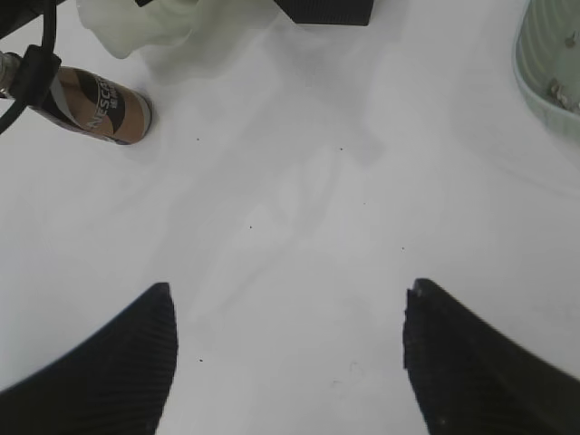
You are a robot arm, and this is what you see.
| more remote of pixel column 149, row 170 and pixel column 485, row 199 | pixel column 149, row 170 |
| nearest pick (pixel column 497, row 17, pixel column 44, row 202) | pixel column 497, row 17 |
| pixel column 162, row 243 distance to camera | 44.9 cm |
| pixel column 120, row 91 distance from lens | 43.1 cm |
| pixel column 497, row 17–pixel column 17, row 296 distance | 58.6 cm |
